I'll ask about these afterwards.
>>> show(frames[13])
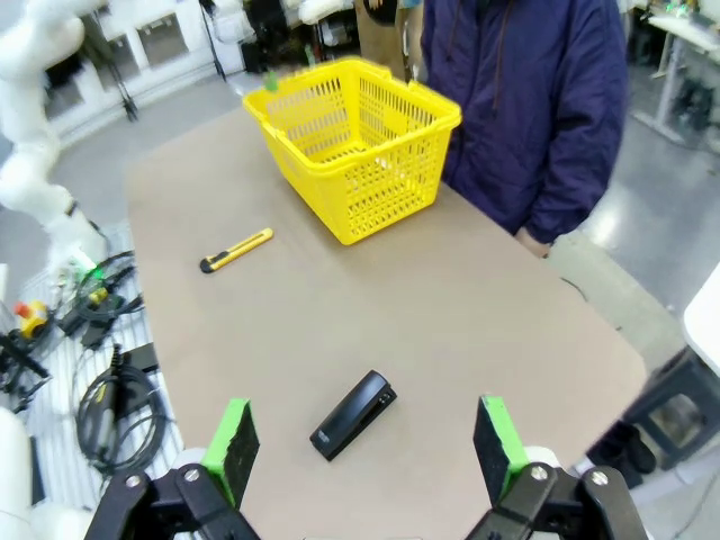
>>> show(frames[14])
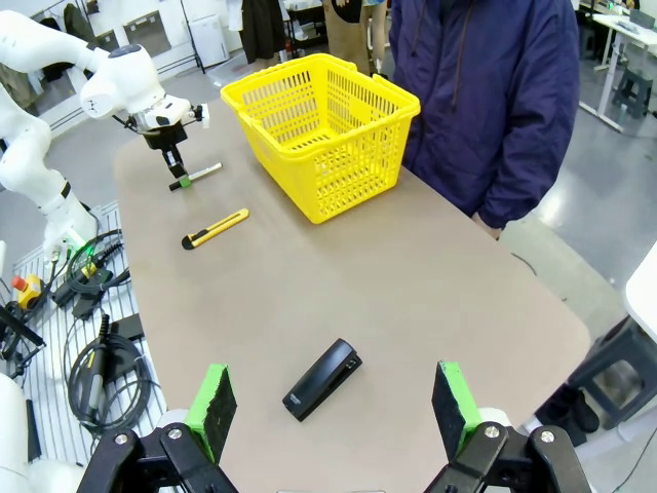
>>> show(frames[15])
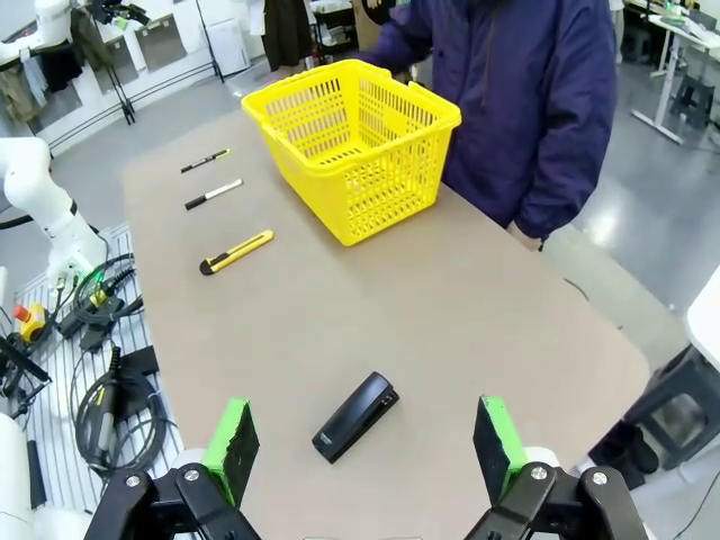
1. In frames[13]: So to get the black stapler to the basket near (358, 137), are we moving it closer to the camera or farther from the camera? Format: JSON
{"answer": "farther"}
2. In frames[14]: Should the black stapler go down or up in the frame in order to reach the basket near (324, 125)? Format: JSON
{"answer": "up"}
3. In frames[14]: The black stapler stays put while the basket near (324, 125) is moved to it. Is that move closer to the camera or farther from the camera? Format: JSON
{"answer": "closer"}
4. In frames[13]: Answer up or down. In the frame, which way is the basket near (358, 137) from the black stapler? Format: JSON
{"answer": "up"}
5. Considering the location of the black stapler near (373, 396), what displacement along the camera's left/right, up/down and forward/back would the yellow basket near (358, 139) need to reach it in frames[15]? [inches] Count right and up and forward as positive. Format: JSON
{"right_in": 0.8, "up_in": -17.2, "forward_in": -16.1}
